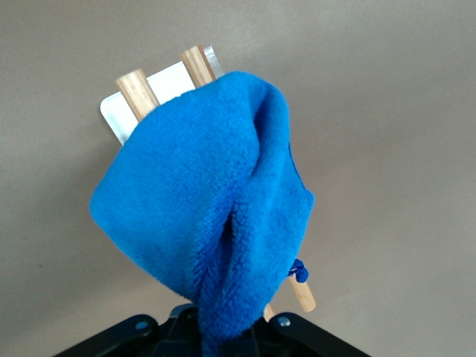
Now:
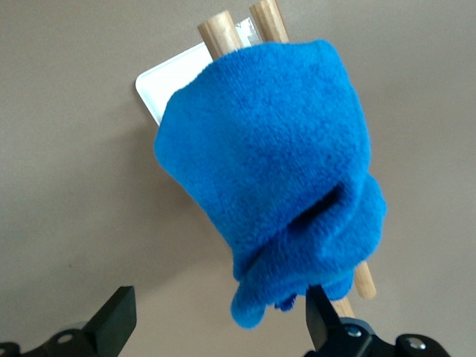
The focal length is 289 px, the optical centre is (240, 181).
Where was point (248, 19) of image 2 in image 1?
[210, 47]
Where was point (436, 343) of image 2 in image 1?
on the gripper
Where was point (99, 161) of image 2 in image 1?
[68, 174]
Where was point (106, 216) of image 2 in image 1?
[74, 222]
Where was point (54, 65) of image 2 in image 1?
[28, 90]
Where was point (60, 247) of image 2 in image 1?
[32, 248]
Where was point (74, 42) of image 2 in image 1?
[45, 70]
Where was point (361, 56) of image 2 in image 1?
[324, 80]
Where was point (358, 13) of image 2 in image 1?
[320, 40]
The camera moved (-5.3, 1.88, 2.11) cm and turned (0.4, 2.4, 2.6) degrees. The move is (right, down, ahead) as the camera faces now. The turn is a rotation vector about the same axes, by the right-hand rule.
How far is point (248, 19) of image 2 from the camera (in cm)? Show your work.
Same point in image 1: (210, 47)
Lens distortion: small
Without the rotation = (210, 47) rotated by (-0.4, -2.4, -2.6) degrees = (192, 50)
Disparity in x = 192 - 248 = -56 px
Pixels from centre = 192 - 240 = -48 px
Depth = (focal length * move right - pixels from centre * move ahead) / disparity = (289 * (-5.3) - (-48) * 2.11) / (-56) = (-1531.7 - (-101.28)) / (-56) = -1430.42 / (-56) = 25.5 cm
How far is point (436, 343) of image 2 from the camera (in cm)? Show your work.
Same point in image 1: it moves with the camera, so can't triangulate
Estimated depth: about 9.5 cm
